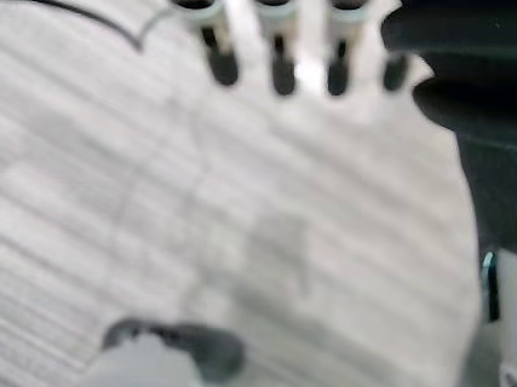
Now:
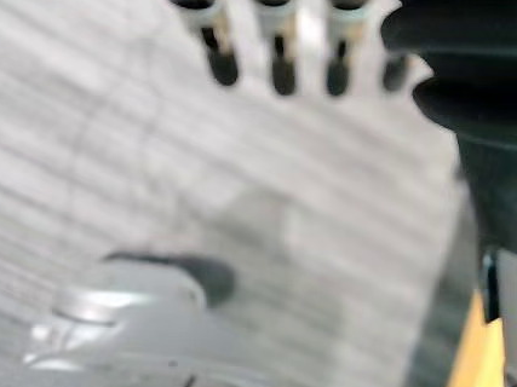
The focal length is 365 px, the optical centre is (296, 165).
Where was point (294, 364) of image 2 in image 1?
out of view
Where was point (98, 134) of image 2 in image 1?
[119, 195]
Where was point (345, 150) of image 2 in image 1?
[365, 215]
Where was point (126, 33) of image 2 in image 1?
[154, 96]
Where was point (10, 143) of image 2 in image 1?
[33, 203]
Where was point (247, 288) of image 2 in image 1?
[257, 363]
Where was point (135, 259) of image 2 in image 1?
[144, 327]
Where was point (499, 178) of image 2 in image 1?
on the gripper
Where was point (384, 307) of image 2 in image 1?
out of view
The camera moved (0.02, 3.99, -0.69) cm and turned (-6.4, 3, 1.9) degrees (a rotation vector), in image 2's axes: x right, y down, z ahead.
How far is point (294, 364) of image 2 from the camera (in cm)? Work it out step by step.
Match in image 1: out of view, so can't triangulate
Depth ≈ 56.1 cm
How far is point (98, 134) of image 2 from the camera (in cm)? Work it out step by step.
Match in image 1: (119, 195)
Lens distortion: small
With the camera's turn undone = (119, 195) rotated by (6.4, -3, -1.9) degrees = (96, 161)
Disparity in y = 161 − 134 = 27 px
Pixels from centre = 161 − 165 = -4 px
Depth = (focal length × move down − pixels from centre × move ahead) / disparity = (365 × 3.99 − (-4) × (-0.69)) / 27 = (1456.35 − 2.76) / 27 = 1453.59 / 27 = 53.8 cm
